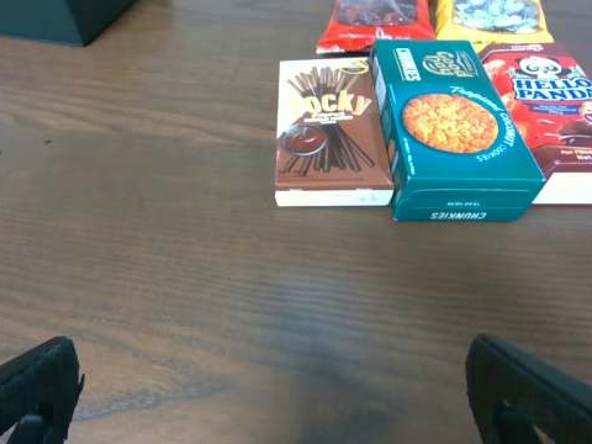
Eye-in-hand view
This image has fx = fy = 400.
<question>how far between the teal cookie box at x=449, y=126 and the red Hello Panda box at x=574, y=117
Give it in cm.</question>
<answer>Roughly 8.9cm</answer>
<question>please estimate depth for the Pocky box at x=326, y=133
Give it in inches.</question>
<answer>Roughly 10.9in</answer>
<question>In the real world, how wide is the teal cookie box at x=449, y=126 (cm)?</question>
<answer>Roughly 7.8cm</answer>
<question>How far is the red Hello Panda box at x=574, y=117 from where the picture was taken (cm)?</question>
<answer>Roughly 26.1cm</answer>
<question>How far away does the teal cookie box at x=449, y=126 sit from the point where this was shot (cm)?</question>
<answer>Roughly 24.9cm</answer>
